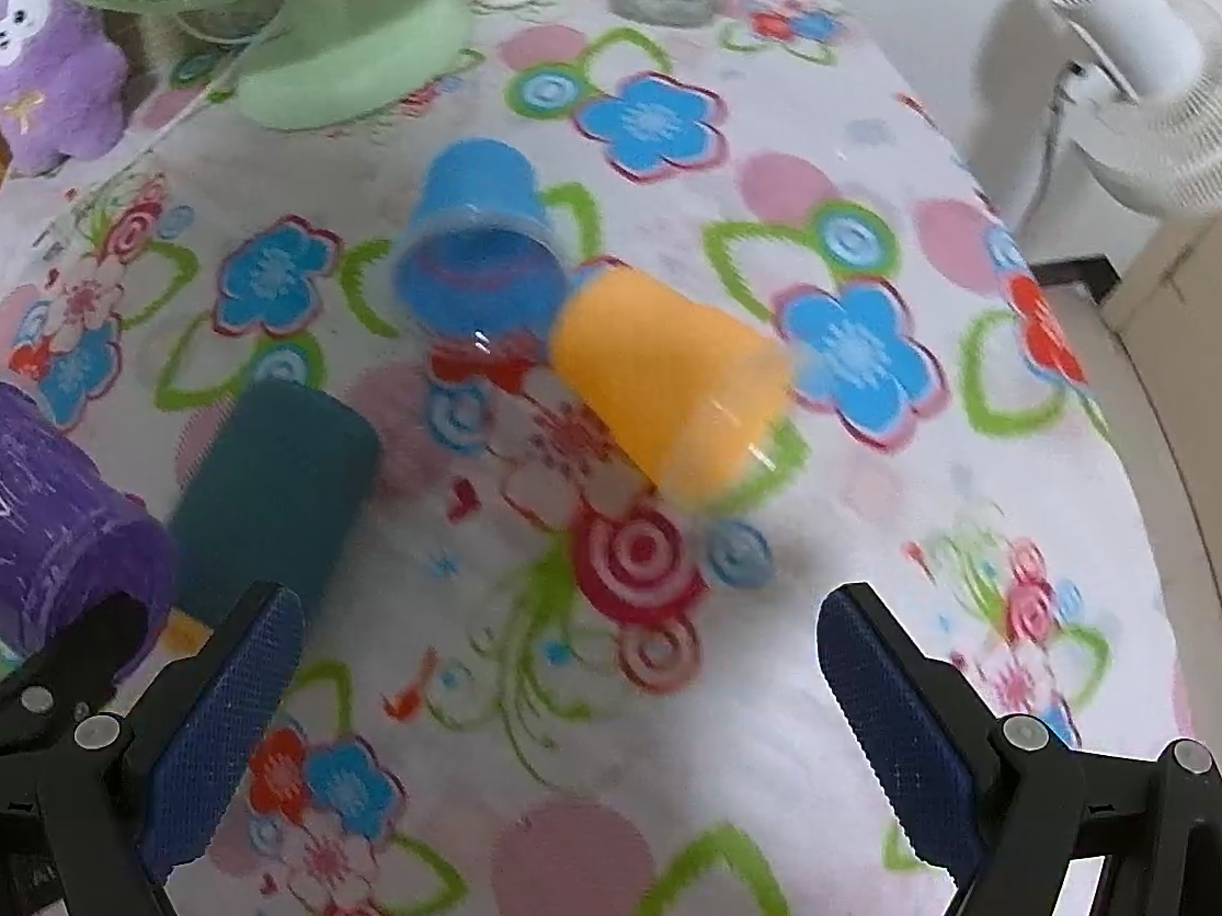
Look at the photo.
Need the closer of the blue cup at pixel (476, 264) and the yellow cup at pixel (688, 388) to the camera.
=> The yellow cup, I think.
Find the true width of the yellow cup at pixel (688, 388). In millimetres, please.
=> I'd say 58 millimetres.
